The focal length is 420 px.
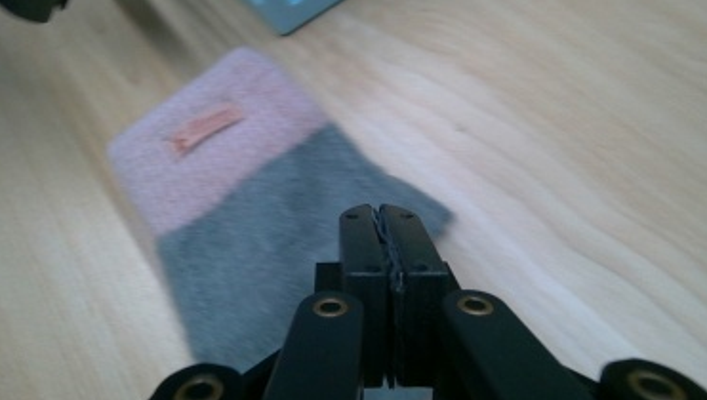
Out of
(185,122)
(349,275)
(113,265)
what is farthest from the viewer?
(185,122)

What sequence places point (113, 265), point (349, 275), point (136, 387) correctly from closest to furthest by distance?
point (349, 275), point (136, 387), point (113, 265)

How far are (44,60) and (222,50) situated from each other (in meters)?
0.104

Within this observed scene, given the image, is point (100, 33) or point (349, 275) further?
point (100, 33)

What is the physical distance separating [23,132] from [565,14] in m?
0.293

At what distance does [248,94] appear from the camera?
0.210m

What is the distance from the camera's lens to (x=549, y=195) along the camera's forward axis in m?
0.184

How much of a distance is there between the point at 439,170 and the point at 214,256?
0.107m

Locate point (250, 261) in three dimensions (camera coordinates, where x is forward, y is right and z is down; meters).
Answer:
(0.174, -0.044, 0.026)

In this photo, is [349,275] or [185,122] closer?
[349,275]

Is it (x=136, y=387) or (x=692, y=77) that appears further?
(x=692, y=77)

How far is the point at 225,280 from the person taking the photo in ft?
0.564

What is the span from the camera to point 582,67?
21.1 centimetres

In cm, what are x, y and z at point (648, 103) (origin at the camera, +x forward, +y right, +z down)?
(20.1, 14.0, -4.6)

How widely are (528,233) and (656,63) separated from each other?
0.116 metres

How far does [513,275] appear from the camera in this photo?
170 mm

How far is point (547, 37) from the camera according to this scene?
22.0 centimetres

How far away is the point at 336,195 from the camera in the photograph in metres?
0.185

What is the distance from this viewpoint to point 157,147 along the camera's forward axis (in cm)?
20.1

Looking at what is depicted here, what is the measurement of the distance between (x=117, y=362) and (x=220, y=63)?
0.153 metres

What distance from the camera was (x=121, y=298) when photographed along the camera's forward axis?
172mm

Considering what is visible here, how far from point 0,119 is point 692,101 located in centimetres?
34.9

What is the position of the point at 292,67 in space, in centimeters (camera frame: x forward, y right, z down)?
(21.9, -3.2, -7.0)
